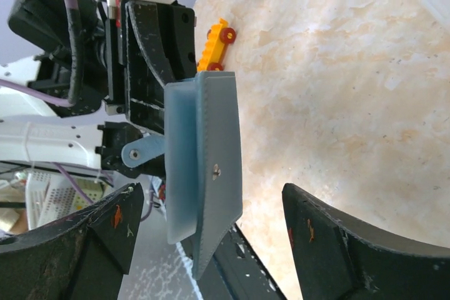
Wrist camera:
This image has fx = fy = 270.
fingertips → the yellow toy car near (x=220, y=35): 0.40 m
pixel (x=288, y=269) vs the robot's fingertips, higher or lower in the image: lower
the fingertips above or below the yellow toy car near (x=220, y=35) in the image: below
